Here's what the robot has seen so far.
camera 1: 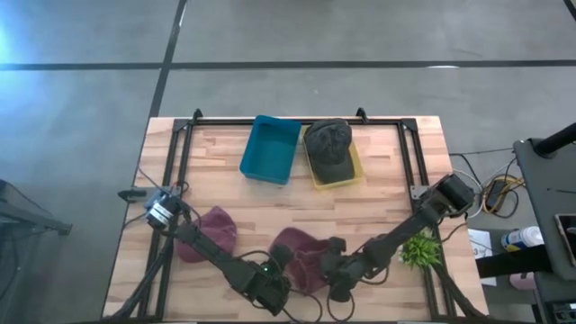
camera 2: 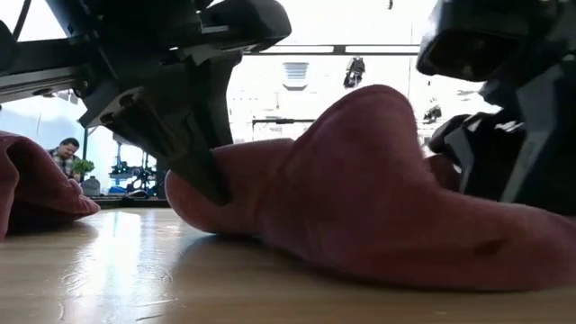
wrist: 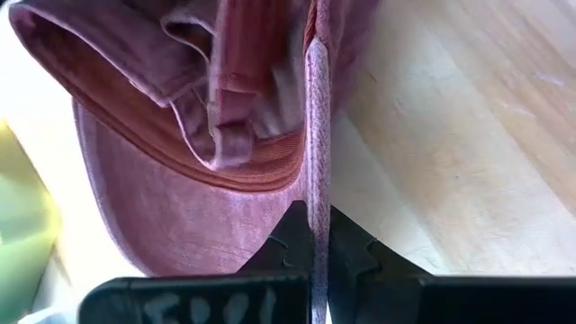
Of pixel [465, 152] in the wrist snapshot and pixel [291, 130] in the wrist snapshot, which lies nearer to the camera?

pixel [465, 152] in the wrist snapshot

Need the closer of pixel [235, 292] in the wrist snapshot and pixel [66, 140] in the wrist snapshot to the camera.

pixel [235, 292] in the wrist snapshot

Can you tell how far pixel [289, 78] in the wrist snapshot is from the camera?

about 0.136 metres

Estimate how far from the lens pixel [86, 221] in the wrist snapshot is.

about 0.277 metres

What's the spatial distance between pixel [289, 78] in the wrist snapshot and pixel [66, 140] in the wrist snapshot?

about 0.246 metres

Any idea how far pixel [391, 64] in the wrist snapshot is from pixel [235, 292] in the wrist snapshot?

about 0.117 metres

